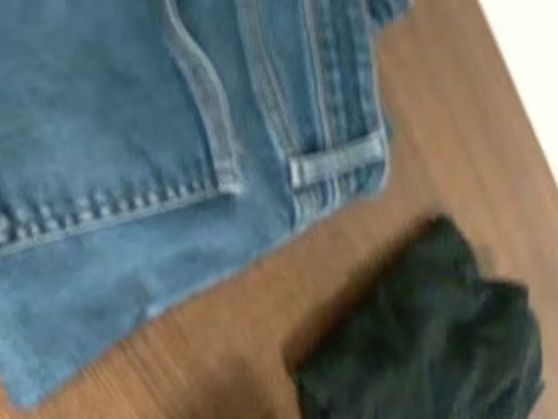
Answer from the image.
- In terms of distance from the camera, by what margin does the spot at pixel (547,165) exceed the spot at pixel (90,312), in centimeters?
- About 31.7cm further away.
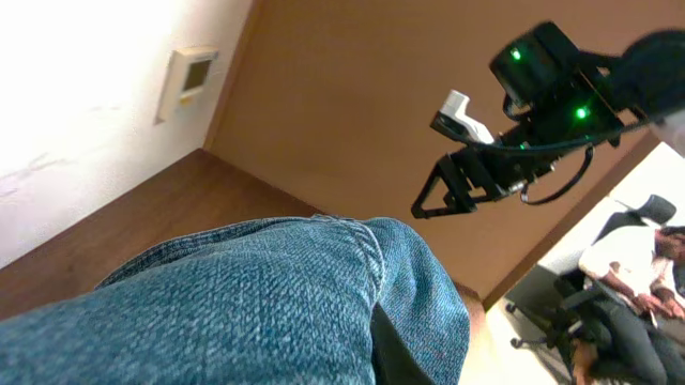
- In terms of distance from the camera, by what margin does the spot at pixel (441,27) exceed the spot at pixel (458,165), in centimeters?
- About 28.4cm further away.
